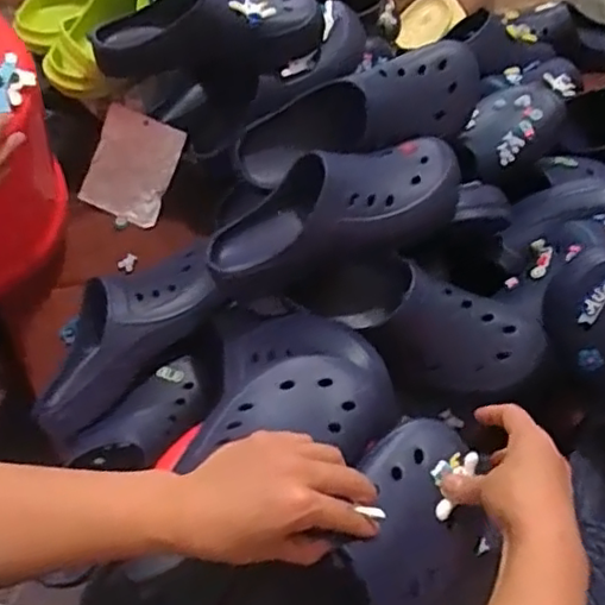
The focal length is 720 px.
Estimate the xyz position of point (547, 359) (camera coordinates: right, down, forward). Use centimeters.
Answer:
(25.0, 5.8, 73.3)

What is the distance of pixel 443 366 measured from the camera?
0.731m

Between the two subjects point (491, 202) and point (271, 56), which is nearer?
point (491, 202)

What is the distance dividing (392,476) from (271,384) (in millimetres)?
123

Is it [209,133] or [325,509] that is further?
[209,133]

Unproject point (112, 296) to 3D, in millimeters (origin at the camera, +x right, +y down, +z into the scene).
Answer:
(-227, -7, 851)

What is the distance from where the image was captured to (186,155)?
38.35 inches

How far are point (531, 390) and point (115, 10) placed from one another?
707mm

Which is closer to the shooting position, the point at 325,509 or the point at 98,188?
the point at 325,509

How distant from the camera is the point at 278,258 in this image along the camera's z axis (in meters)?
0.729

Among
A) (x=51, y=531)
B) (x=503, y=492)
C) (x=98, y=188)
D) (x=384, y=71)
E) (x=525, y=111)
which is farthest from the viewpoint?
(x=98, y=188)

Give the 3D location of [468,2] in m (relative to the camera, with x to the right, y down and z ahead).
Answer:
(0.294, -0.529, 1.262)

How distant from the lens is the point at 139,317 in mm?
833

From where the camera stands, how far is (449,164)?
2.513 feet

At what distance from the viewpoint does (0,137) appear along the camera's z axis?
0.669m

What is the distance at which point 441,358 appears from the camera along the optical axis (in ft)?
2.383

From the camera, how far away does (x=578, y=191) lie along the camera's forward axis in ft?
2.812

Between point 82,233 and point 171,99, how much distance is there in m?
0.230

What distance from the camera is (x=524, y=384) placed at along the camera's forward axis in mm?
743

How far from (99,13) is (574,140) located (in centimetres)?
68.3

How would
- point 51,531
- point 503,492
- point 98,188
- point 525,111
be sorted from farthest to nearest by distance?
point 98,188 > point 525,111 > point 503,492 > point 51,531

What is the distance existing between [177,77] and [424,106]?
14.10 inches
